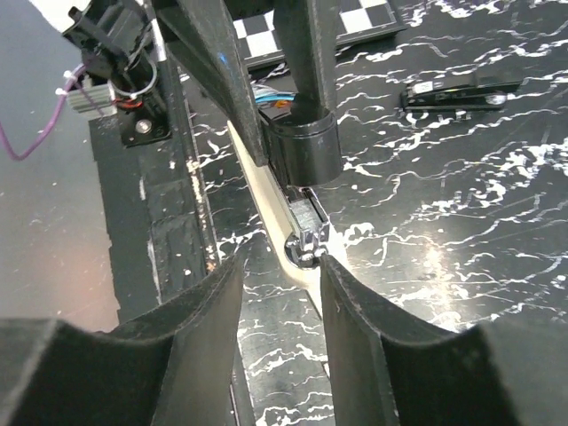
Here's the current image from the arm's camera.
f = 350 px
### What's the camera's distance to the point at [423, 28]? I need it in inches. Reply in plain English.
The point at [423, 28] is at a depth of 20.8 in.

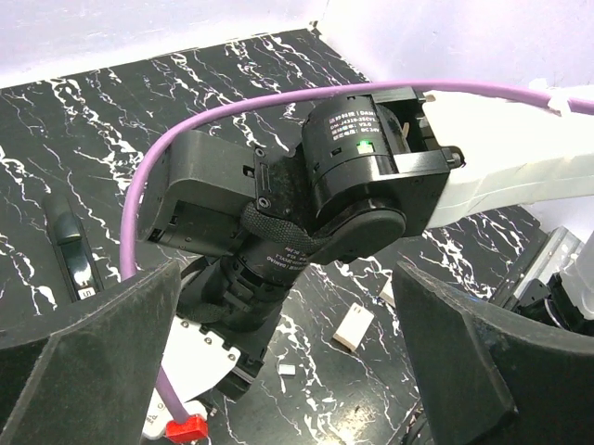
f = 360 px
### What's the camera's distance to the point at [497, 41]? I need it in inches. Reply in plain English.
The point at [497, 41] is at a depth of 26.2 in.

